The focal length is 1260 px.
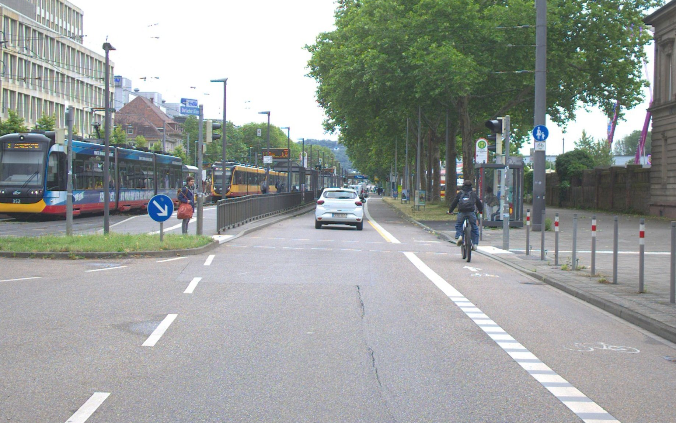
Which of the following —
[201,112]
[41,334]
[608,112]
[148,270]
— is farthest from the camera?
[608,112]

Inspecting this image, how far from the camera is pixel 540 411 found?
9.31 metres

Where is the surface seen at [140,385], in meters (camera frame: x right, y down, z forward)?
(-1.57, 1.37, 10.00)

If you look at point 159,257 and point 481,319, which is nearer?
point 481,319

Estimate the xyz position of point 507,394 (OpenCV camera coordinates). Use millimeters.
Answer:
(1350, 1443, 10053)

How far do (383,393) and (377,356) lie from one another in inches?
90.3

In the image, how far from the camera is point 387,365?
1159 centimetres

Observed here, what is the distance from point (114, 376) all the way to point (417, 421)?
2.92 metres

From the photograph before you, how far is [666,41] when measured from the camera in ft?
201

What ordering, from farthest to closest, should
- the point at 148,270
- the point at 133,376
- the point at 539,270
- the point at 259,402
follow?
the point at 539,270 > the point at 148,270 > the point at 133,376 > the point at 259,402

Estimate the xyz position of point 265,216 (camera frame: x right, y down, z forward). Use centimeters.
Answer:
(-273, 18, 4740)

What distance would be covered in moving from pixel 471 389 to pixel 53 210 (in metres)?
40.2

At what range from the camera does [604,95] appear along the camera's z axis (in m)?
71.7

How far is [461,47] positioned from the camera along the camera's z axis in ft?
197

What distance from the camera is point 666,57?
6128 cm

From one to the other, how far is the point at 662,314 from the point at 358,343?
5.05 m

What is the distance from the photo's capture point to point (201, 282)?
66.9ft

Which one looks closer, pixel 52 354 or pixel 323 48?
pixel 52 354

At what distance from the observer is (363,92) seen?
63.7 meters

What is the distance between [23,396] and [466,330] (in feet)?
21.4

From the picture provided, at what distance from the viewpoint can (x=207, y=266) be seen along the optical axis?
2393cm

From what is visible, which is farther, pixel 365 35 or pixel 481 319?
pixel 365 35

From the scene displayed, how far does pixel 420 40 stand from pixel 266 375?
53.3 metres
